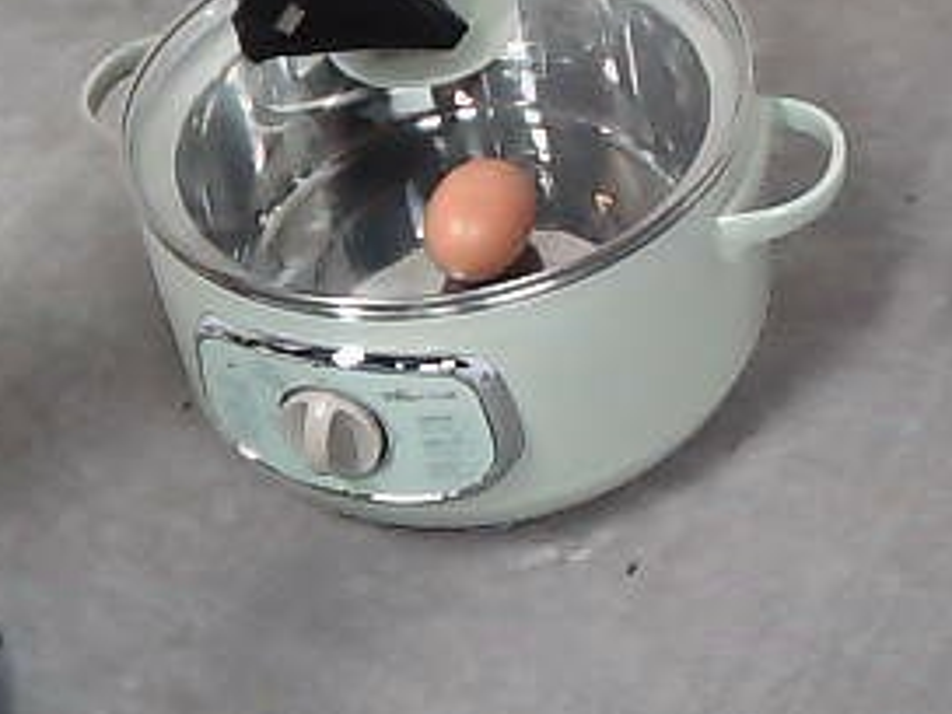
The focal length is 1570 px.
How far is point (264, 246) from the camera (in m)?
0.66
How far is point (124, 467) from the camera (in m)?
0.66
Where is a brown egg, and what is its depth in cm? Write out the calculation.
Pixel: (484, 201)
Edge pixels: (425, 220), (533, 220)
Span in pixels = 533 - 425 = 108 px
Physical span ≈ 4.4 cm
Distance = focal length × physical span / span in pixels = 1570 × 4.4 / 108 = 64.0 cm
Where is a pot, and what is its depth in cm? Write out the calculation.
Pixel: (400, 393)
Edge pixels: (172, 332), (791, 98)
Span in pixels = √((791 - 172)² + (332 - 98)²) = 662 px
Physical span ≈ 24.5 cm
Distance = focal length × physical span / span in pixels = 1570 × 24.5 / 662 = 58.1 cm
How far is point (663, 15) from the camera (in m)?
0.61
